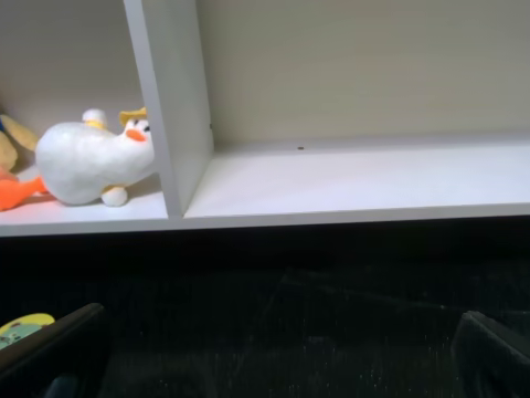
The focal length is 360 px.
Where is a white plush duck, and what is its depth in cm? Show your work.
Location: (92, 160)
Edges: (68, 123), (71, 203)
Size in the image = √((71 − 68)² + (203 − 123)²) = 80 px
Real size ≈ 7.4 cm
Depth = focal length × real size ÷ size in the image = 360 × 7.4 ÷ 80 = 33.3 cm
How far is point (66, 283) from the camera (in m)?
0.384
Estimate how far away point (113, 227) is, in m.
0.318
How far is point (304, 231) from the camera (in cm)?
44.0
